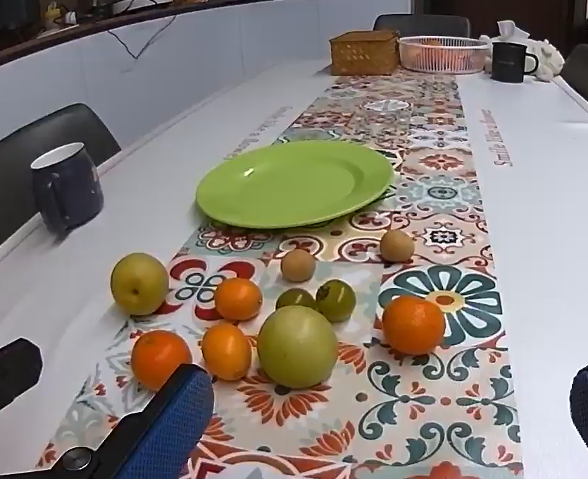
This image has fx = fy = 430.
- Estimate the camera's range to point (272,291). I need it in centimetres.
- 34.5 centimetres.
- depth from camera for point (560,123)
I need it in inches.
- 25.0 inches.
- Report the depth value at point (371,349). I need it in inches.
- 11.0 inches.
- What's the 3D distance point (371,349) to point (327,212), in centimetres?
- 16.1 centimetres.
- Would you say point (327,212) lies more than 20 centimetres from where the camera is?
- Yes.
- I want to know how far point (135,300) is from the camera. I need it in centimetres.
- 32.1 centimetres.
